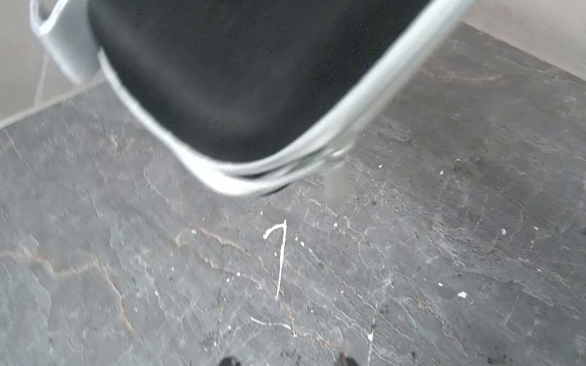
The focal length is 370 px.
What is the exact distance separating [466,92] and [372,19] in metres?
0.387

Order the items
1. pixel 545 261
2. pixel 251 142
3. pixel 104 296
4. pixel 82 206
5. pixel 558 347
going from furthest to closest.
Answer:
pixel 82 206, pixel 104 296, pixel 545 261, pixel 558 347, pixel 251 142

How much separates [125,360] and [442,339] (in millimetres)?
234

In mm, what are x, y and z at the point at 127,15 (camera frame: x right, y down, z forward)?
(-45, -43, 99)

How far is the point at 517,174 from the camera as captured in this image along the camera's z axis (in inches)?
13.70

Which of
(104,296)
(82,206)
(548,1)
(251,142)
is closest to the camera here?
(251,142)

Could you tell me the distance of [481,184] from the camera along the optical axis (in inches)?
13.61

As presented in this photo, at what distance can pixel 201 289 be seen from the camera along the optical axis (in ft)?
1.027

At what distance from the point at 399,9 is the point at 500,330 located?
260 millimetres

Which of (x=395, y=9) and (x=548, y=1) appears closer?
(x=395, y=9)

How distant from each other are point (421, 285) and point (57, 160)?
0.405 metres

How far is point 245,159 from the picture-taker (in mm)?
88

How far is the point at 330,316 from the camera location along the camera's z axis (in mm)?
289

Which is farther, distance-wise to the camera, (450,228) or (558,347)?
(450,228)

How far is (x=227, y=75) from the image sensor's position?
0.087 meters

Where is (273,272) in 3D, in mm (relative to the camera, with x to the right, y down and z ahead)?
(-17, 69, 315)

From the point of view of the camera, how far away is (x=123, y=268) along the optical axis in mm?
332

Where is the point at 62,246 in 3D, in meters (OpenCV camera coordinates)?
(-0.216, 0.055, 0.353)

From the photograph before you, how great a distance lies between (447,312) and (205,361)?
18.2cm

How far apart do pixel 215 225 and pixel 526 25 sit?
440mm

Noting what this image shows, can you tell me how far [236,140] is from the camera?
8.5cm

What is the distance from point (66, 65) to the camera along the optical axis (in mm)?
124

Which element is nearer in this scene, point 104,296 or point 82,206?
point 104,296
